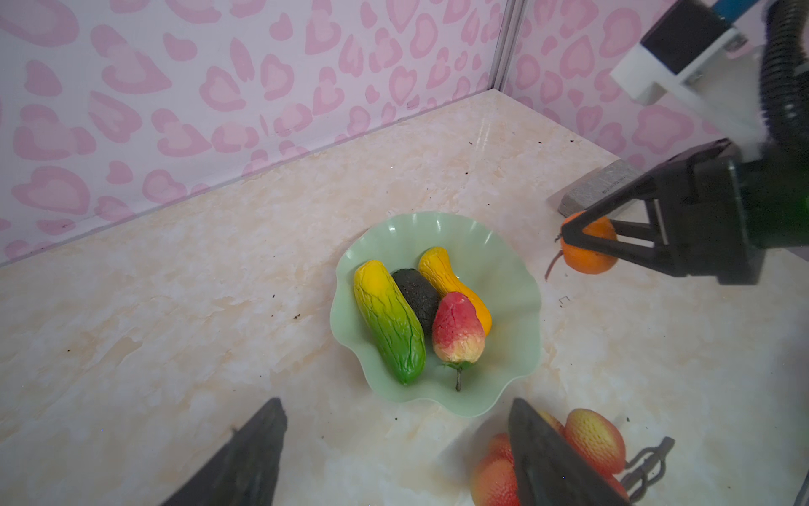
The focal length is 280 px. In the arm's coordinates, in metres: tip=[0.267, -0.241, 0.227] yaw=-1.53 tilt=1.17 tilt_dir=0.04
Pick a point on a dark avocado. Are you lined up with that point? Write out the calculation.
Dark avocado: pixel (422, 297)
Spot straight below the gripper: (390, 476)
Gap right in the picture: about 0.036 m
Gap up in the picture: about 0.146 m
Picture right, in the arm's axes = (cos(yaw), sin(yaw)) = (cos(-1.53), sin(-1.53)) = (0.041, -0.999)
Picture up, in the arm's axes = (-sin(yaw), cos(yaw)) = (0.999, 0.041)
Move = gap right * picture right + gap up * picture up = 0.036 * (0.041, -0.999) + 0.146 * (0.999, 0.041) = (0.147, -0.030) m
Goal = tip + move = (0.267, -0.241) + (0.147, -0.030) = (0.414, -0.271) m
Length of the move = sqrt(0.147^2 + (-0.030)^2) = 0.150 m
Lined up (within 0.02 m)? 0.150 >= 0.02, so no
